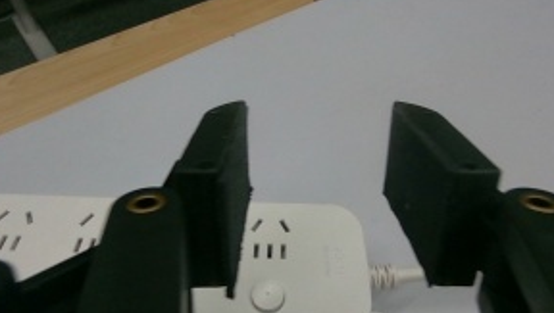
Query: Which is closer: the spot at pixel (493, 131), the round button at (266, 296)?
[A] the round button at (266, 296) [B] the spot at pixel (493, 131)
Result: A
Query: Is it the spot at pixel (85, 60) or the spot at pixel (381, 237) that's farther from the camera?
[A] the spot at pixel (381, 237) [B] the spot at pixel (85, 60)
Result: B
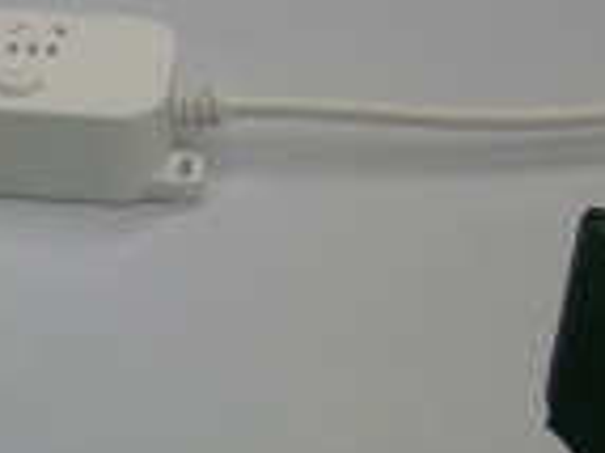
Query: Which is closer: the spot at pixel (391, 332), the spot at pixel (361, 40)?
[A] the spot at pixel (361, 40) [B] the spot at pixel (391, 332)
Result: B
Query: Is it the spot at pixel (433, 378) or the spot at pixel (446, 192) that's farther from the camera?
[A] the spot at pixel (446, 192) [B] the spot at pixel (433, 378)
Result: A
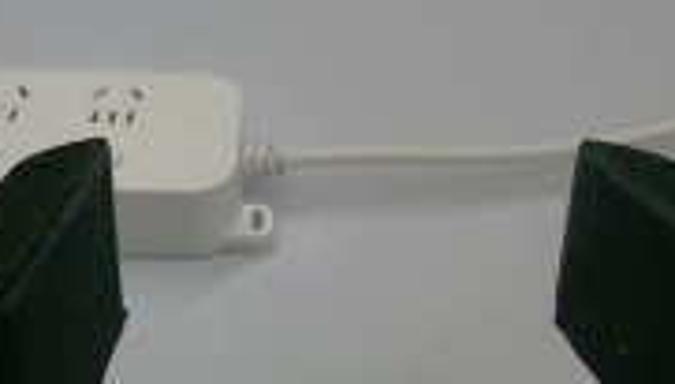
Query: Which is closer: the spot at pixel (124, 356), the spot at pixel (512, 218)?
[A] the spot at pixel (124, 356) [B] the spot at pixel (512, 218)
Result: A
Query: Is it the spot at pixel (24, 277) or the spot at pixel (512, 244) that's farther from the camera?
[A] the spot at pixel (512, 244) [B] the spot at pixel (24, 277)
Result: A
